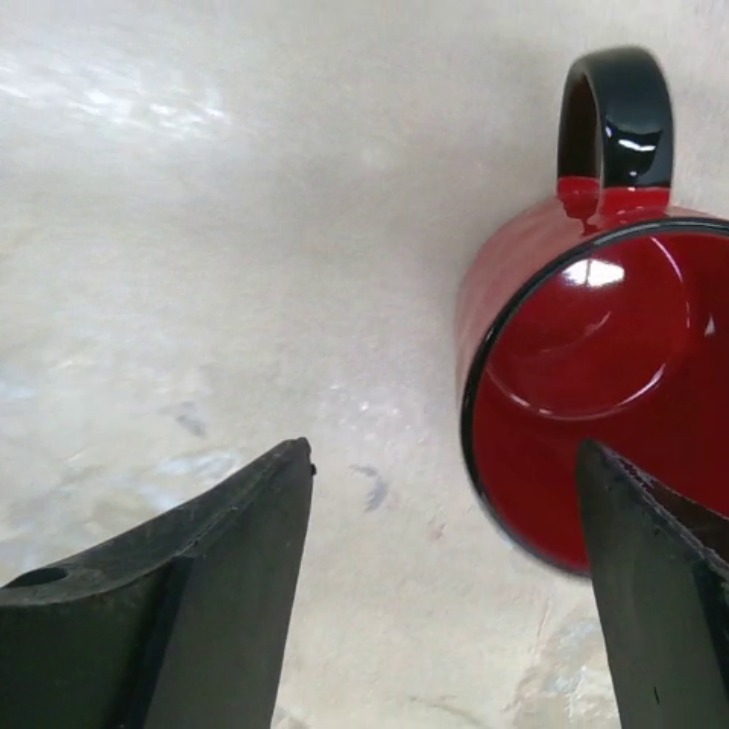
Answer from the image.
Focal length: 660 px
With image rows numbered from the top starting at zero, is the row number of the black handle at pixel (617,107) larger than that of the red mug at pixel (656,340)? No
If arms enter from the left and right edges of the photo and the nearer arm always does the grasp, should the left arm take the black handle at pixel (617,107)? No
Quick one, camera's view: which side of the red mug at pixel (656,340) is farther from the gripper, left or right? Right
To touch the red mug at pixel (656,340), would the camera have to travel farther than the black handle at pixel (617,107) is from it? Yes
